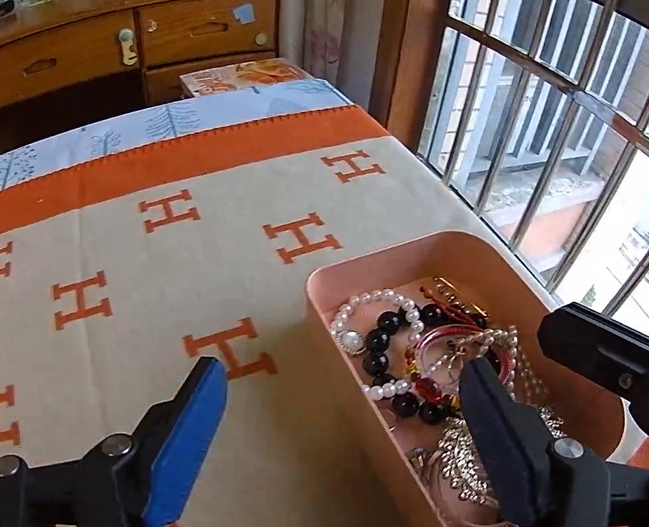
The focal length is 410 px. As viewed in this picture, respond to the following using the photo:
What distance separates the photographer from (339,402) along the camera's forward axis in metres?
0.224

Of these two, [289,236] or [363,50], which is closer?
[289,236]

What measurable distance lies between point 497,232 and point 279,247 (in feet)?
2.143

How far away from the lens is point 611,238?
0.530 meters

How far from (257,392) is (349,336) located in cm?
6.4

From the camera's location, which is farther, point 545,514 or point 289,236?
point 289,236

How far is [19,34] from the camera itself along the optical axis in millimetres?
615

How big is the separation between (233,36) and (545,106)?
2.330ft

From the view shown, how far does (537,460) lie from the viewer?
0.069 m

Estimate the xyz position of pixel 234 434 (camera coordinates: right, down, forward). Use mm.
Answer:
(-50, 94, 207)

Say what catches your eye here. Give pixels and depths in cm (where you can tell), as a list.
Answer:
- pearl bracelet (373, 304)
- red bangle (447, 340)
- wooden desk (73, 55): 71.8 cm
- pink tray (399, 477): 16.9 cm
- barred window (639, 74)

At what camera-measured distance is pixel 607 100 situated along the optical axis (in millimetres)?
468

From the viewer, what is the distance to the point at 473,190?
2.911 feet

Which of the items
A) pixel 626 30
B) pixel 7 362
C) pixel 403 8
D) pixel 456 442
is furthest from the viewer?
pixel 403 8

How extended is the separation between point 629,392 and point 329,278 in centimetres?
17.3

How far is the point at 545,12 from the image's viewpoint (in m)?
0.500

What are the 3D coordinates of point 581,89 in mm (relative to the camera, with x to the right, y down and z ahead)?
(388, -264, 492)

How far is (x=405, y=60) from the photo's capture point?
77.8 cm
